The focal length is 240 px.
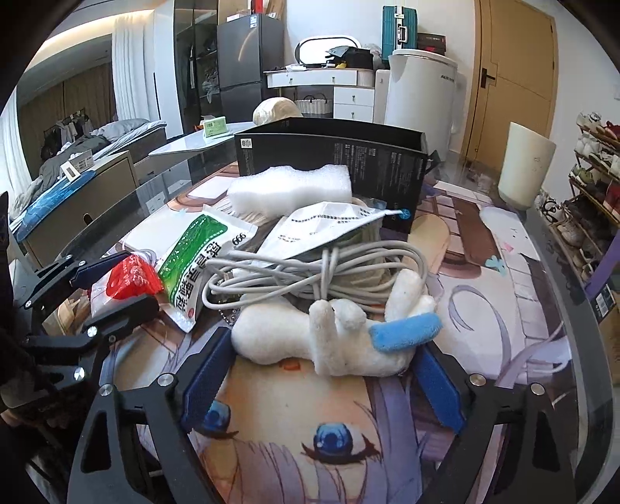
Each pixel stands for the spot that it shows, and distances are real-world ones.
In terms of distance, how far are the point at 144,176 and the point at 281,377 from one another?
2.020 metres

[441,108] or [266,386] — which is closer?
[266,386]

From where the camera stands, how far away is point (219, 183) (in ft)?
0.925

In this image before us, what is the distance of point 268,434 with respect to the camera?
87mm

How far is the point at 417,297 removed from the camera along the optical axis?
105 mm

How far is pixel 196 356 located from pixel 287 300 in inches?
2.19

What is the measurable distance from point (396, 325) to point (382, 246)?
4.9cm

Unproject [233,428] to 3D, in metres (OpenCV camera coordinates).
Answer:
(-0.041, 0.074, 0.087)

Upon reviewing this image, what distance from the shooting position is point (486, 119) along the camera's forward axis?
5.029ft

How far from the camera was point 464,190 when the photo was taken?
29.1 centimetres

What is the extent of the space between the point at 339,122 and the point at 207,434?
1.061ft

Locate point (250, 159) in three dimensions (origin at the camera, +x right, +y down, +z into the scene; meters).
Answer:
(-0.069, -0.106, 0.207)

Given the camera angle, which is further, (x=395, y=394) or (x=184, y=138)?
(x=184, y=138)

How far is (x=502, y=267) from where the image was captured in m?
0.171

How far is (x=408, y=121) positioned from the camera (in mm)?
367

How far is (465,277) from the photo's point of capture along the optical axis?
0.161 metres

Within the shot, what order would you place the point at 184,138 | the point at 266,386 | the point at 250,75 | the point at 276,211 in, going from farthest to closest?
the point at 250,75
the point at 184,138
the point at 276,211
the point at 266,386

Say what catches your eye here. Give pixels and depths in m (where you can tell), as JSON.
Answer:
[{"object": "white pouch", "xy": [322, 221], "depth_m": 0.143}, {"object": "white plush toy", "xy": [349, 349], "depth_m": 0.096}, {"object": "coiled grey cable", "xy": [310, 271]}, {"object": "green-and-white sachet", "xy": [198, 248], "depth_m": 0.141}, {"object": "open black box", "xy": [349, 155], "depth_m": 0.174}, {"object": "red packet", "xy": [132, 281], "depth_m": 0.118}]
